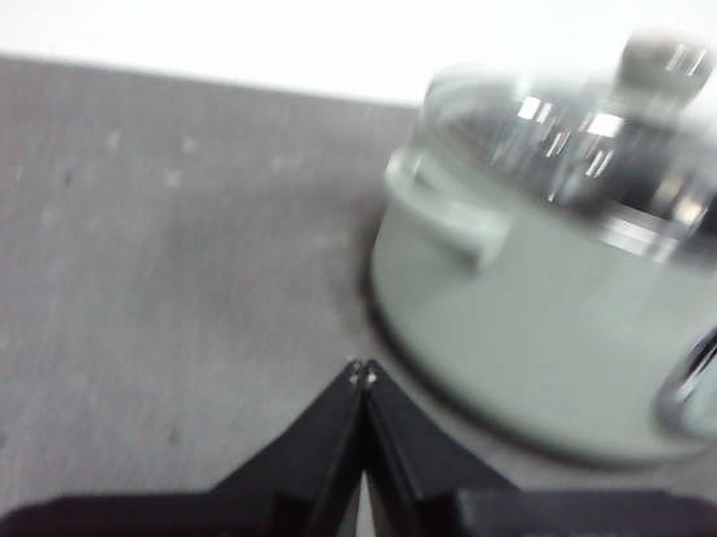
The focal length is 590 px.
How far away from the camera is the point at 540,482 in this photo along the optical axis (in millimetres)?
303

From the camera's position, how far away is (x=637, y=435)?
0.29m

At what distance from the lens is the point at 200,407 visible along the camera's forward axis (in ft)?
0.96

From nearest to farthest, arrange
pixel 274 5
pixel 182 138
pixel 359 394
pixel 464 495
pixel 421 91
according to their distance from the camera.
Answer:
pixel 464 495, pixel 359 394, pixel 182 138, pixel 274 5, pixel 421 91

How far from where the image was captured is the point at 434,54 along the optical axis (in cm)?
76.6

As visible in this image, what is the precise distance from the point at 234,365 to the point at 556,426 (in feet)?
0.56

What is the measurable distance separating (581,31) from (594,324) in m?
0.68

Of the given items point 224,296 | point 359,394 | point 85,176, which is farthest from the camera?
point 85,176

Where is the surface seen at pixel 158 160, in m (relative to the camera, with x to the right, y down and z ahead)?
(-0.172, -0.093, 0.506)

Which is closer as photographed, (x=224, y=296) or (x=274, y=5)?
(x=224, y=296)

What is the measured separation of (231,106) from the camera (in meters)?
0.65

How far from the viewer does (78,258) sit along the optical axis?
1.210 ft

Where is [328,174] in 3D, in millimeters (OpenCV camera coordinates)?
(-28, -89, 557)

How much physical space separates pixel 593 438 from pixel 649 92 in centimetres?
18.1

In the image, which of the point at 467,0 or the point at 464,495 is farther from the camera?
the point at 467,0

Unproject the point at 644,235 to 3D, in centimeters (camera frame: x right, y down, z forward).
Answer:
(11.8, -1.4, 24.2)

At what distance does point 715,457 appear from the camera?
0.34 metres

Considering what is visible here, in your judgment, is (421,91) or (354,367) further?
(421,91)

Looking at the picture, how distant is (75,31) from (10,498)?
1.822ft

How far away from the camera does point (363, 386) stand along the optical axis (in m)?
0.12

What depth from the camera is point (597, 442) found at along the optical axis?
293mm

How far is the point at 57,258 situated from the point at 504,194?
27.2 centimetres

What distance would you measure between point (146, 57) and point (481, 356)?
0.56m
